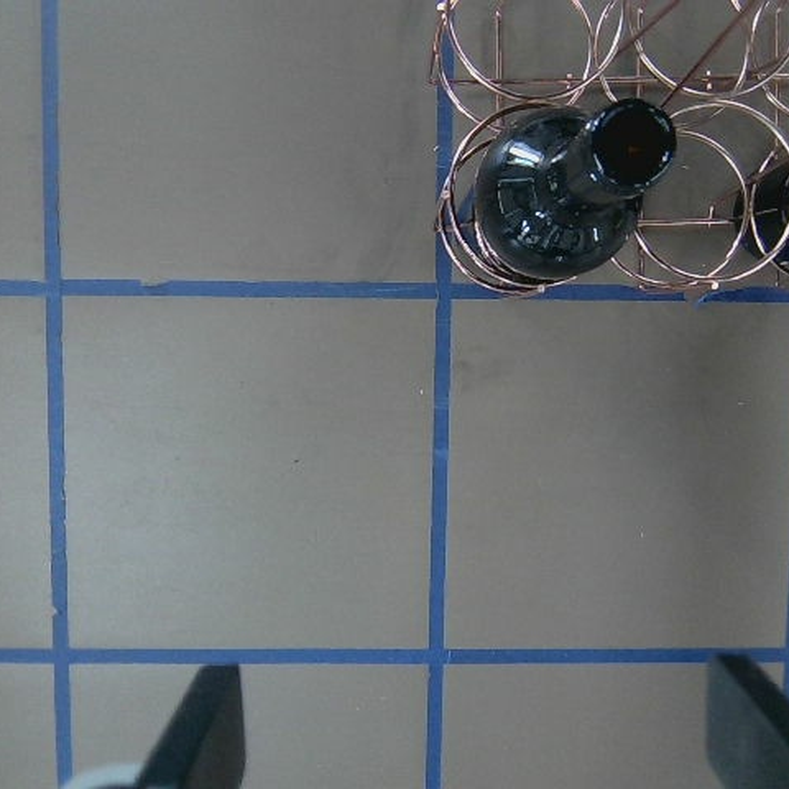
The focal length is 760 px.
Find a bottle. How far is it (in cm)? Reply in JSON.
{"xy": [564, 176], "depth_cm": 26.8}
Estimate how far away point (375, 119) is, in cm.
47.0
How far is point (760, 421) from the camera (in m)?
0.49
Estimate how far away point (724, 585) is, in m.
0.50
